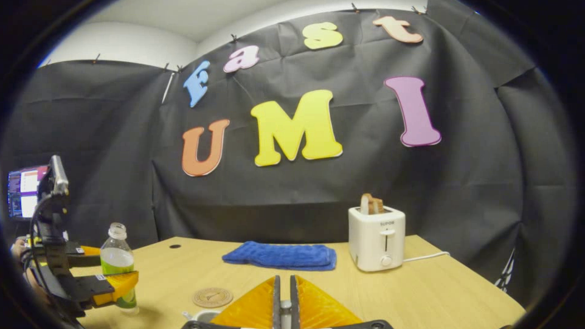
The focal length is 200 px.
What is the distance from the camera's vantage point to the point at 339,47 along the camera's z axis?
74.0 cm

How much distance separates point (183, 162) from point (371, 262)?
3.240 feet

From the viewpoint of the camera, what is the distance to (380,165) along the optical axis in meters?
0.61

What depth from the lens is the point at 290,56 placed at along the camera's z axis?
830 mm

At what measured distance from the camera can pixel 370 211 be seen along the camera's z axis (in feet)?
1.60

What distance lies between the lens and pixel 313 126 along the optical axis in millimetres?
718

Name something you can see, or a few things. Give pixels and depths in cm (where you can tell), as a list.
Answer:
- coaster (212, 297): 29.5 cm
- teapot lid (285, 311): 8.0 cm
- monitor (22, 191)
- toaster (376, 237): 38.8 cm

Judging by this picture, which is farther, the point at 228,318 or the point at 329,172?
the point at 329,172

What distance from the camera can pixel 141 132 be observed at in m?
0.95

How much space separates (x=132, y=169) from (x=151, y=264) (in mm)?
726

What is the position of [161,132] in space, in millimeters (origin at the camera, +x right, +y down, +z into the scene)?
(-828, -266, 1027)

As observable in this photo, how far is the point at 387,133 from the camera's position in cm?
59.9

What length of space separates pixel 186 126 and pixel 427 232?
128.4cm

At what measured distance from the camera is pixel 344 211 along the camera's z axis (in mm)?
634

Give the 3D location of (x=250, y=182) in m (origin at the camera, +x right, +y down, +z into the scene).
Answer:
(-0.171, 0.082, 0.769)

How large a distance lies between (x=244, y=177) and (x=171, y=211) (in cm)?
54.3

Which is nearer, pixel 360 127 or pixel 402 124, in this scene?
pixel 402 124

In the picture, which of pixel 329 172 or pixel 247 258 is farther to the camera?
pixel 329 172
